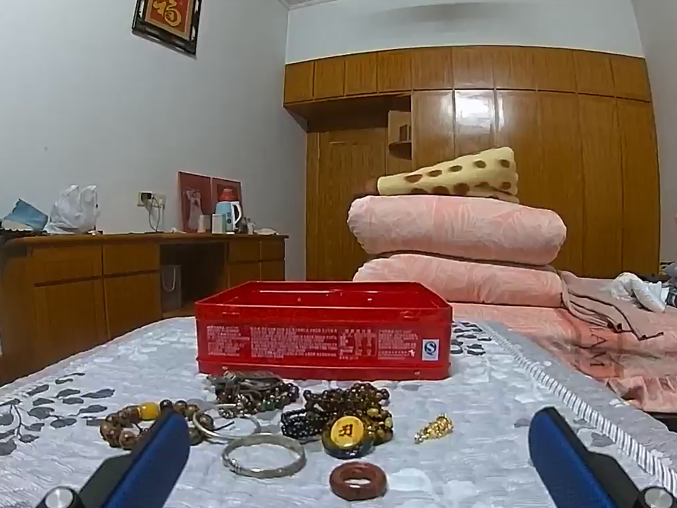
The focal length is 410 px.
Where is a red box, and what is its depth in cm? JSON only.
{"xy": [352, 331], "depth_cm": 36.6}
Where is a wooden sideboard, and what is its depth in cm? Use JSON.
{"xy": [69, 294], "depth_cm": 141.5}
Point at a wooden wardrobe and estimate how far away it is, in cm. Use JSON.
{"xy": [572, 113], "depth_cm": 299.5}
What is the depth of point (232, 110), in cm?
307.2
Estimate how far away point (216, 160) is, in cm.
295.4
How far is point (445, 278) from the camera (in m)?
1.144
